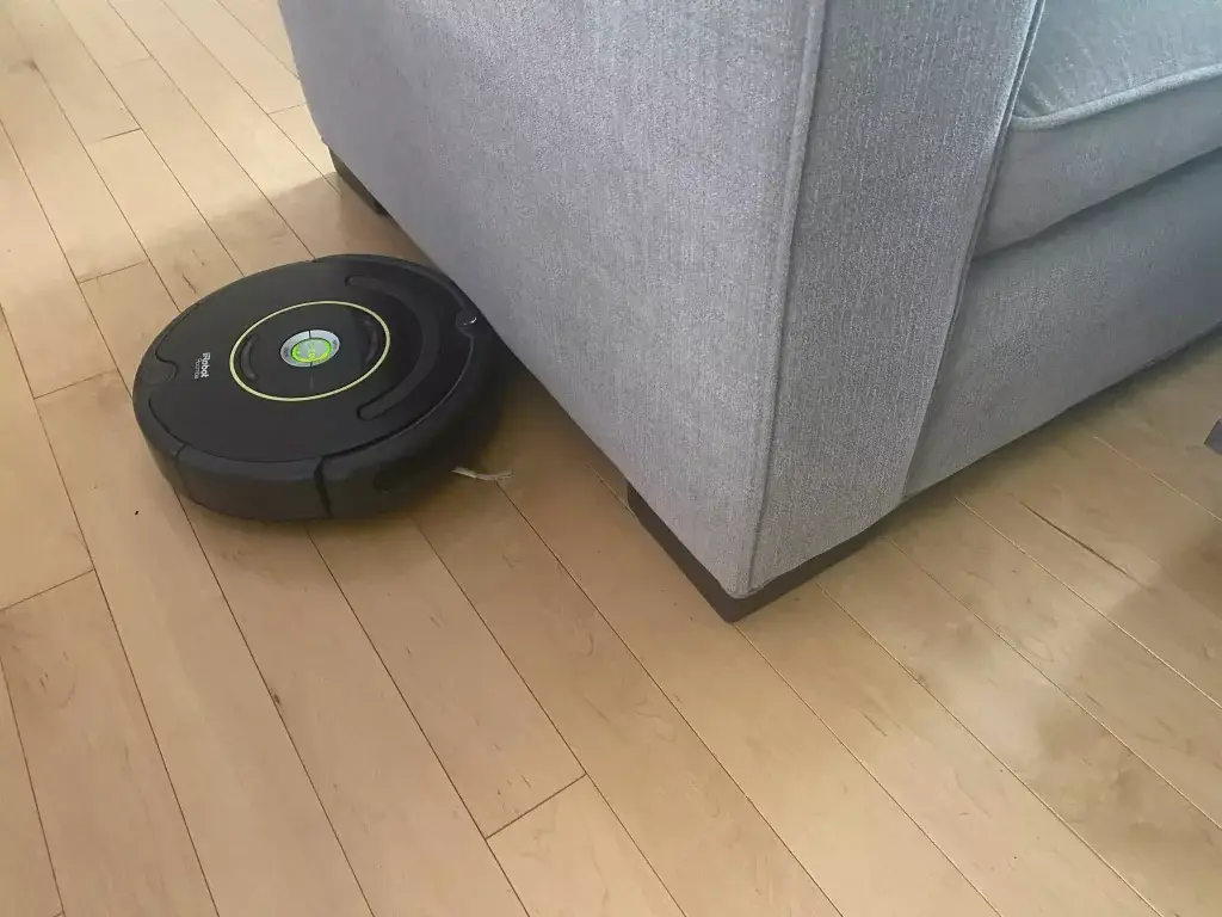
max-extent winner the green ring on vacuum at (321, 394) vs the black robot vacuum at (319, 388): black robot vacuum
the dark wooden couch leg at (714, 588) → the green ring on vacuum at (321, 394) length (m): 0.4
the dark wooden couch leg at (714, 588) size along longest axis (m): 0.2
